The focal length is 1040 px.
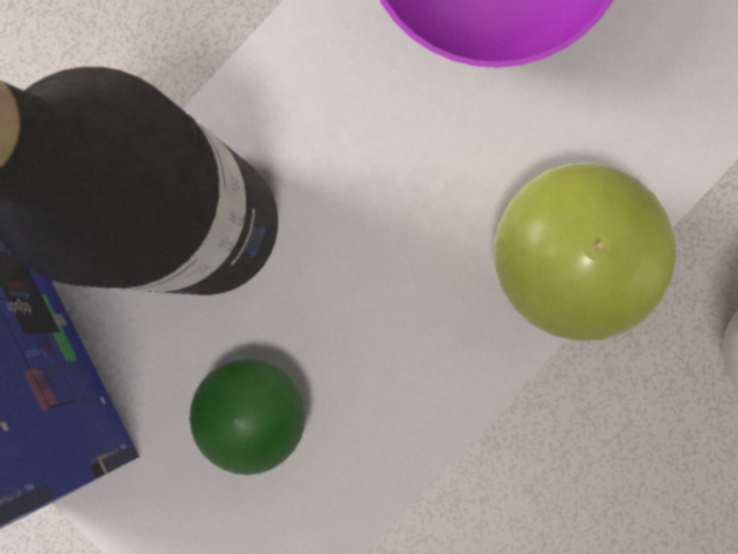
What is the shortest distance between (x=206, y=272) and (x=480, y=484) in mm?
189

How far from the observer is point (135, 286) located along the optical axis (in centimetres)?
38.8

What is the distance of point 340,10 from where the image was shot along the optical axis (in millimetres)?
542

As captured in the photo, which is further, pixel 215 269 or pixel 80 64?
pixel 80 64

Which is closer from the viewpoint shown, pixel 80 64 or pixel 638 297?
pixel 638 297

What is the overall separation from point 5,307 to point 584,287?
0.258 m

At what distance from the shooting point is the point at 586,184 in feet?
1.522

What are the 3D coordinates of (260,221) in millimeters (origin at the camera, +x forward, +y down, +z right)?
(483, -26, -51)

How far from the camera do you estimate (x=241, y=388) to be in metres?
0.486

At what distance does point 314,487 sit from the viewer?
535 millimetres

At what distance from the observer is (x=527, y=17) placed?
20.92 inches

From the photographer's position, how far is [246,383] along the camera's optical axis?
0.488 m

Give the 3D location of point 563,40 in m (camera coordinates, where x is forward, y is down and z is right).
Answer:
(0.502, -0.114, 0.094)

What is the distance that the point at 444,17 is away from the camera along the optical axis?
0.531 meters

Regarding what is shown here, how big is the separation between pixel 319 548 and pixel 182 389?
0.108 meters

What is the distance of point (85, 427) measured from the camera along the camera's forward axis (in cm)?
48.8

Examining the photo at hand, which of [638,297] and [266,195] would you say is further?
[266,195]

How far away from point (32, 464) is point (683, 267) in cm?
32.4

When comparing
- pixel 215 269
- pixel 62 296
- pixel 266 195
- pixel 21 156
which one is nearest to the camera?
pixel 21 156

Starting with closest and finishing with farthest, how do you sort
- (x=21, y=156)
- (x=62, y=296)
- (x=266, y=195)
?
(x=21, y=156), (x=266, y=195), (x=62, y=296)

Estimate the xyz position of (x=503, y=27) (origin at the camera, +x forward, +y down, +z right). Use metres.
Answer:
(0.532, -0.127, 0.069)

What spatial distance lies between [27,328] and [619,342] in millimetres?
289

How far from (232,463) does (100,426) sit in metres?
0.071
